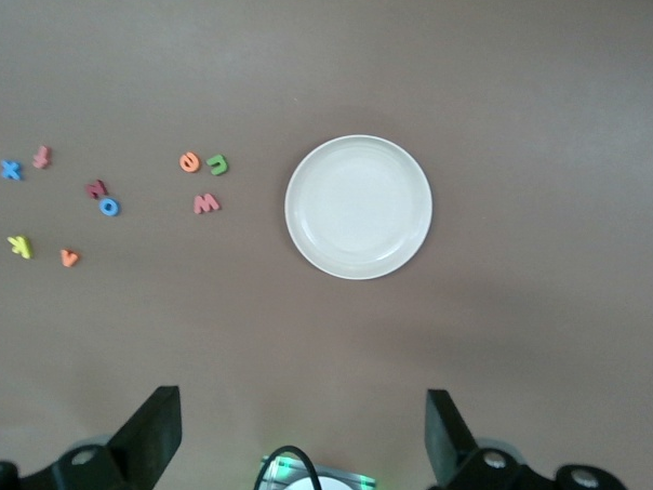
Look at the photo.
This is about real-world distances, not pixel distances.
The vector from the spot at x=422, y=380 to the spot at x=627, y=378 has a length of 0.309 m.
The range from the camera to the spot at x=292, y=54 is 0.550 m.
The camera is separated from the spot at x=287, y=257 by 0.618 m.
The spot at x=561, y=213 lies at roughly 0.573 m from the camera.
